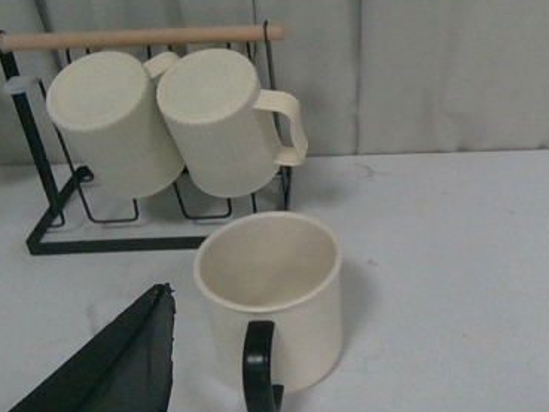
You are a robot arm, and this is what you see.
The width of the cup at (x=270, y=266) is 0.080 m.
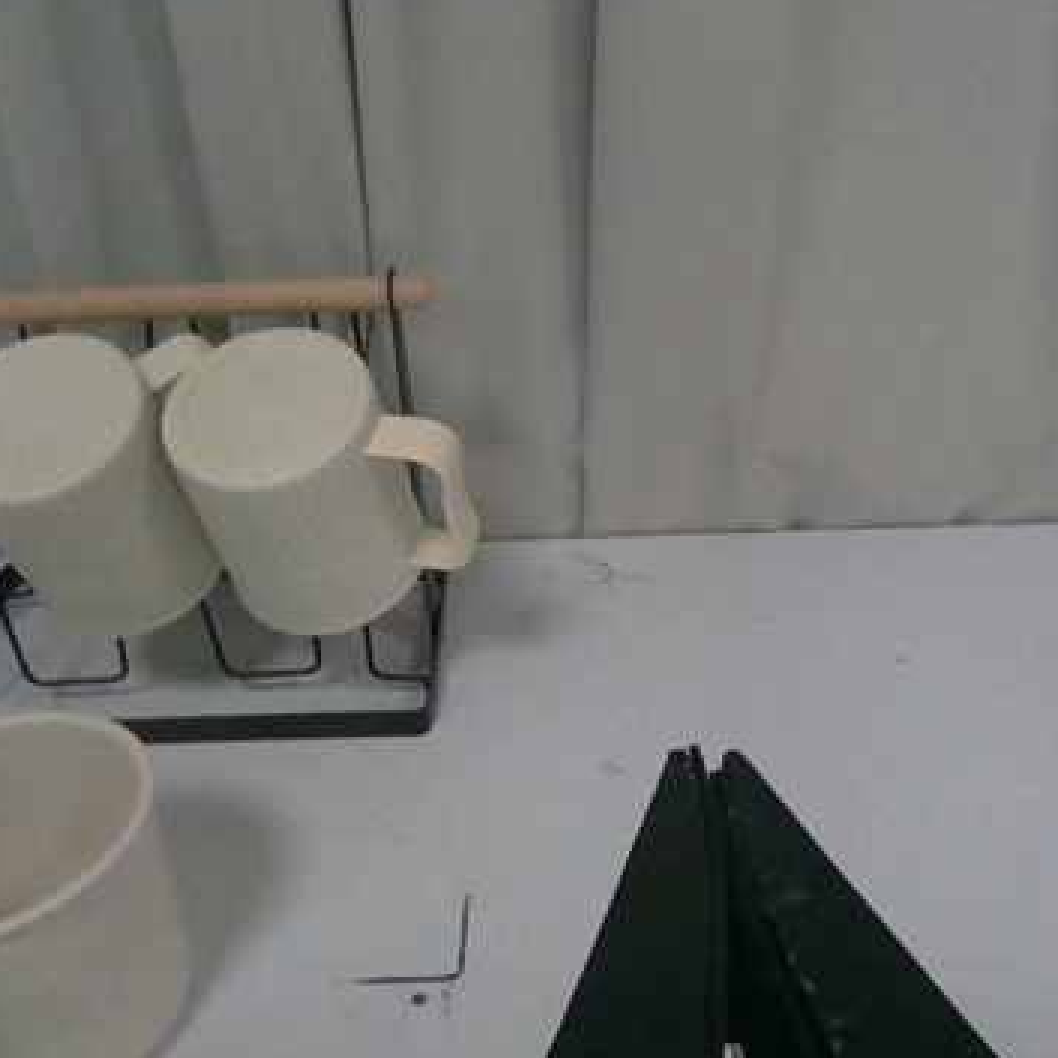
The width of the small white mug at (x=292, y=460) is 0.085 m.
